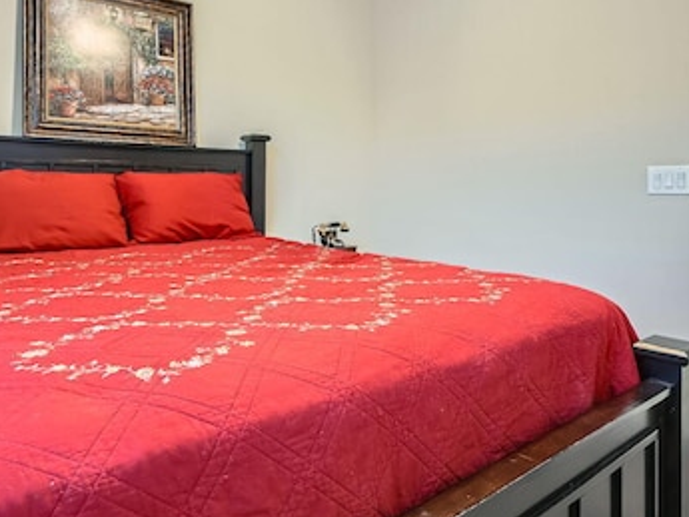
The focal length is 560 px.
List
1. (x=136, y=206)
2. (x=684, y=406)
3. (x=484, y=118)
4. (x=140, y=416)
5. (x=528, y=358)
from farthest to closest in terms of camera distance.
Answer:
1. (x=484, y=118)
2. (x=136, y=206)
3. (x=684, y=406)
4. (x=528, y=358)
5. (x=140, y=416)

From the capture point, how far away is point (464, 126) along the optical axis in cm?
330

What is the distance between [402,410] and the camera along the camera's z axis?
93 centimetres

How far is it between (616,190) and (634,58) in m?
0.62

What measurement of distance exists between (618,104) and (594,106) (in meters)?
0.12

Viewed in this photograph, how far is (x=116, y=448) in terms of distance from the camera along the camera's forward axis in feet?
2.18

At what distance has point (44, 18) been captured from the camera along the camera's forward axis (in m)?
2.47

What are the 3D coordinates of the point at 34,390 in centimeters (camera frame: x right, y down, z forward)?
(-42, 17, 78)

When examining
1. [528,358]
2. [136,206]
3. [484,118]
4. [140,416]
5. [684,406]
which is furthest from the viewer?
[484,118]

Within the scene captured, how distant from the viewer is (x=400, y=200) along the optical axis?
3754mm

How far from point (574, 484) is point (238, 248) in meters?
1.61

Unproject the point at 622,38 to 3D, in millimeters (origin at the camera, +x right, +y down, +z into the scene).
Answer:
(1308, -1043, 2551)

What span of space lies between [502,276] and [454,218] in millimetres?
1773

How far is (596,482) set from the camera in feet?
3.96

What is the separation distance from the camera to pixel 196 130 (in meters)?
3.05

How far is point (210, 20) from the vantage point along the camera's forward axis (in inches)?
120

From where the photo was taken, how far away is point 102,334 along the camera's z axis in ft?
3.44

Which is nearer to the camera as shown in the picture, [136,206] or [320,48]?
[136,206]

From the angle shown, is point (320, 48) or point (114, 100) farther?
point (320, 48)

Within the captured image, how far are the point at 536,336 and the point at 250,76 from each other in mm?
2598

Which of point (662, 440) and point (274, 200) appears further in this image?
point (274, 200)

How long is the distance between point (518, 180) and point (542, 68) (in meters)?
0.61

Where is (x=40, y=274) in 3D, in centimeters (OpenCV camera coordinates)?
(-94, 4, 174)
